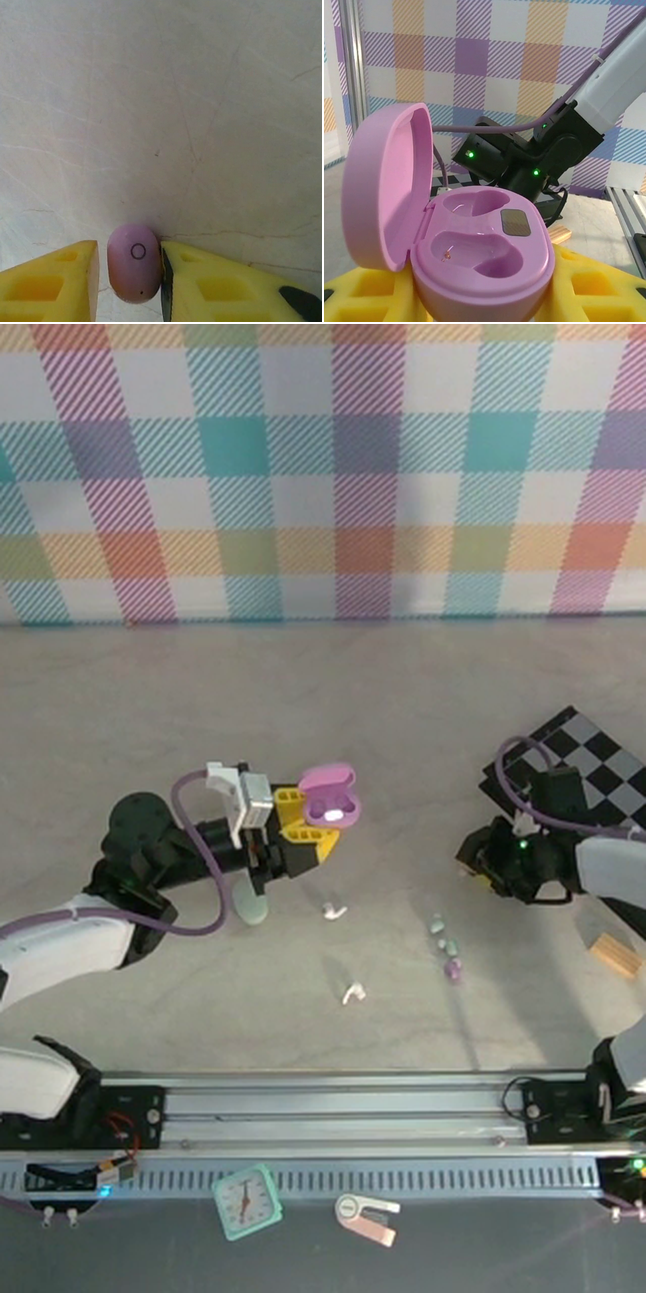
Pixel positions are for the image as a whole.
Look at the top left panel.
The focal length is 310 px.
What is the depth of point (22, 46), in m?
0.105
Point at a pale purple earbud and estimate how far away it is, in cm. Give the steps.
Location: (135, 261)
Edge pixels: (131, 223), (137, 303)
Apparent span = √((137 − 131)² + (303 − 223)²) = 80 px
Physical span ≈ 2.2 cm
Distance = focal length × physical span / apparent span = 310 × 2.2 / 80 = 8.5 cm
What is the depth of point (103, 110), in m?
0.091
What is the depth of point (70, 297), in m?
0.061
